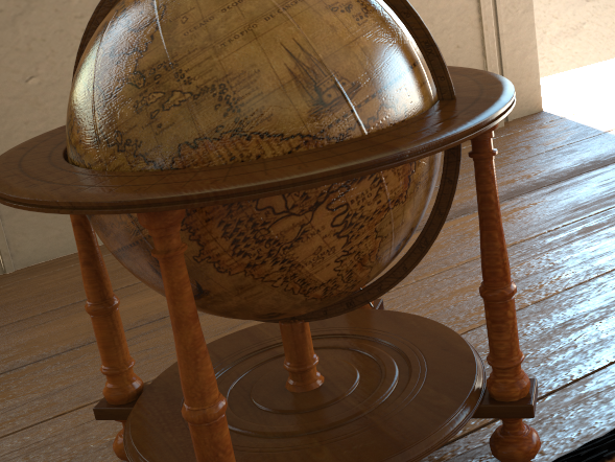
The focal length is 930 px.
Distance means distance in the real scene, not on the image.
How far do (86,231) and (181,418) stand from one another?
56 centimetres

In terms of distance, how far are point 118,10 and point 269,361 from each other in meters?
1.11

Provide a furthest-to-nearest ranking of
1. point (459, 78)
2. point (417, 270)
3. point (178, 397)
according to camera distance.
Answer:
1. point (417, 270)
2. point (178, 397)
3. point (459, 78)

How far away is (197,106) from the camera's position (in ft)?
6.18

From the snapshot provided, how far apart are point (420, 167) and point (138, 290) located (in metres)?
2.33

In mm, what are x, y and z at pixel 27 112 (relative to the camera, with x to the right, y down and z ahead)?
(-1338, -572, 4587)

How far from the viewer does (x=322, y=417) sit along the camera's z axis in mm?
2363

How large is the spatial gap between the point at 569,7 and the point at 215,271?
19.7ft

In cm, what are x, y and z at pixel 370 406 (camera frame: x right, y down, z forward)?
(16, 44, 236)

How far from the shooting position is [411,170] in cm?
206

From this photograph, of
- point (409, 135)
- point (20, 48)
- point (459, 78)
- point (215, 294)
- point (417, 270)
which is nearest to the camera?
point (409, 135)

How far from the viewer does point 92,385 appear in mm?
3328

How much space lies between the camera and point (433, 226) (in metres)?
2.26

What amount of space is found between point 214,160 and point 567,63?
6.05 metres

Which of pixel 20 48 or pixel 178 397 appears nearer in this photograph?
pixel 178 397

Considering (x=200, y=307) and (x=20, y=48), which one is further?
(x=20, y=48)

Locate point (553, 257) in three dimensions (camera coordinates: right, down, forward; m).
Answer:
(1.00, 0.11, 3.71)

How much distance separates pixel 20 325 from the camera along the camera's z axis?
3.99 metres

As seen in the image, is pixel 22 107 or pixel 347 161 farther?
pixel 22 107

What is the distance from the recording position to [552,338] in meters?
3.04

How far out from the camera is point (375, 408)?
236 cm

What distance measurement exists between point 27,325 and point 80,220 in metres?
1.59

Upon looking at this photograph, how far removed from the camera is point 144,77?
193 cm
